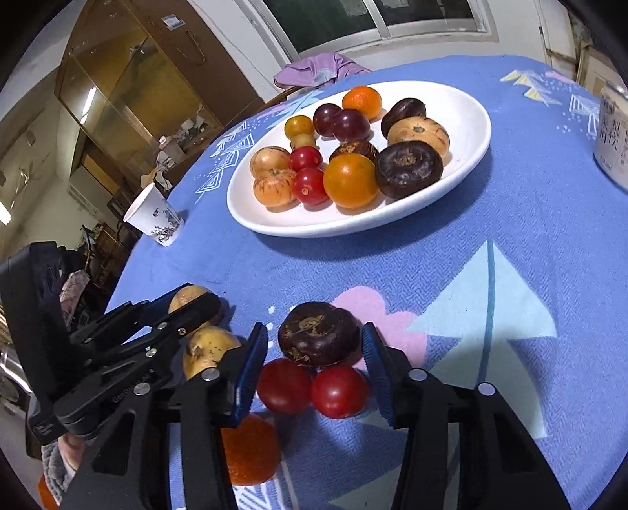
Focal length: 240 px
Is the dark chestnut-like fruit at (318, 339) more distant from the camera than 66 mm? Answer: yes
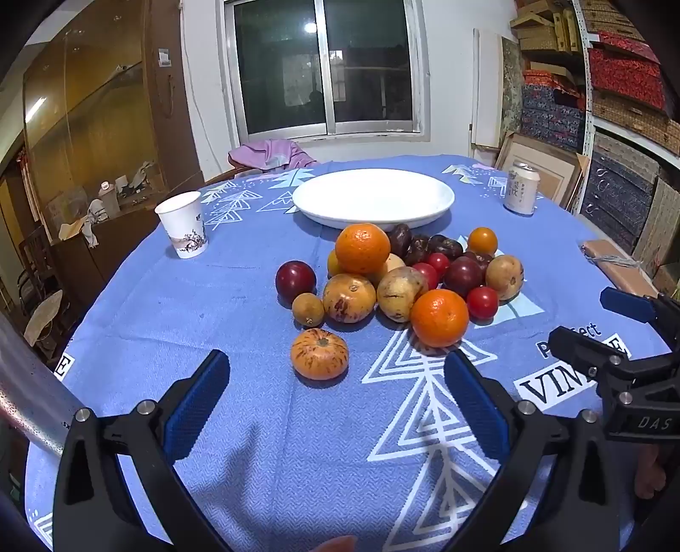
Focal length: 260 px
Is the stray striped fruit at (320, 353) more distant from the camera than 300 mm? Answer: no
